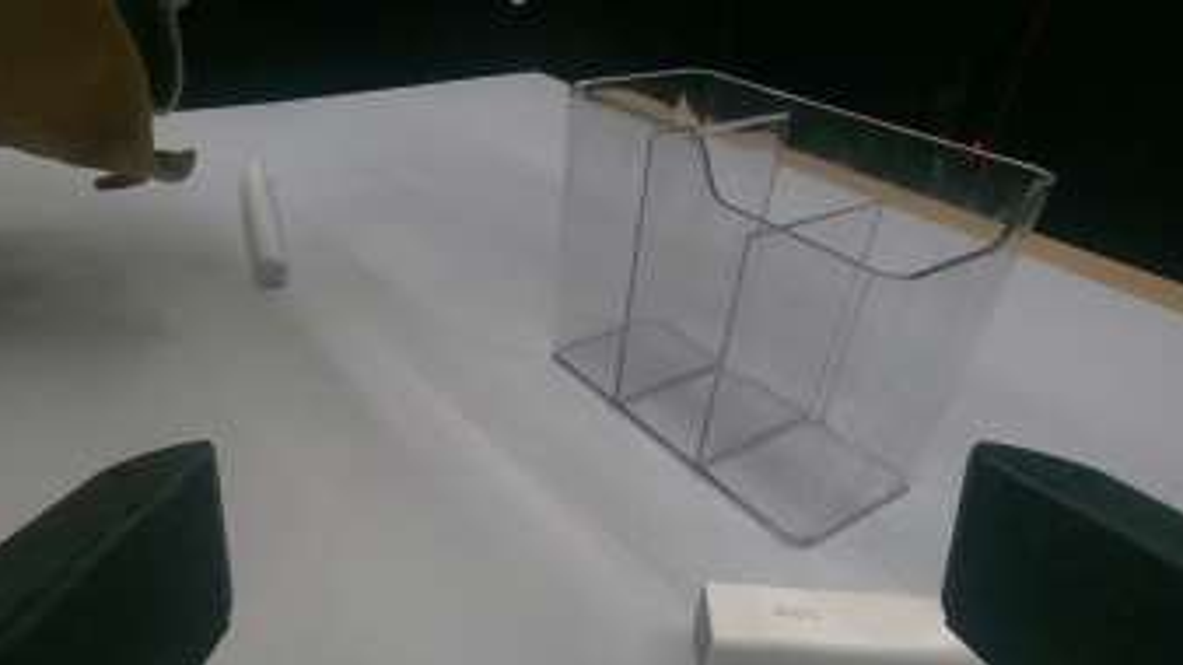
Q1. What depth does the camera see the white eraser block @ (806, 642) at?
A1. 0.169 m

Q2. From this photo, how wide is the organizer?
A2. 0.130 m

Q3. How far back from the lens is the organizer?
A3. 0.186 m

